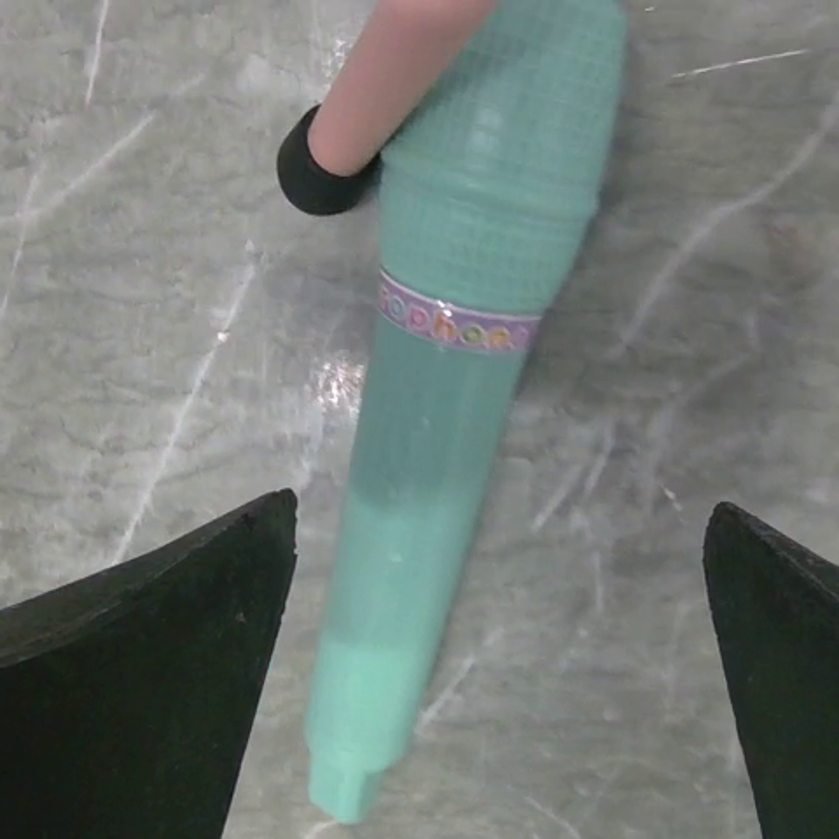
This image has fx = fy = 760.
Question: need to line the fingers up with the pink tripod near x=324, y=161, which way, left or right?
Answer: left

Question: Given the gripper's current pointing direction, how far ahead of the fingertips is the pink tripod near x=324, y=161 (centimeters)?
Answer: 5.4

